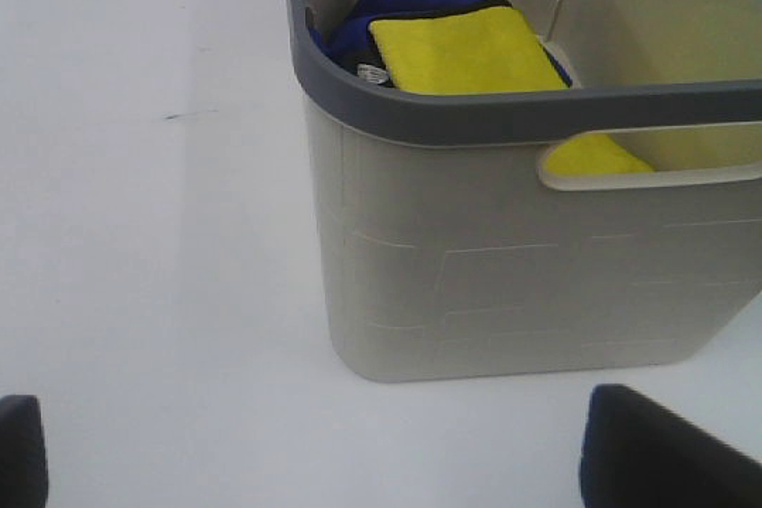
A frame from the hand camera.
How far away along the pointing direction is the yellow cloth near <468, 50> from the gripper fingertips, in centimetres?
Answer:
about 39.3 centimetres
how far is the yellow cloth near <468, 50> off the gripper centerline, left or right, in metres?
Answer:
right: 0.115 metres
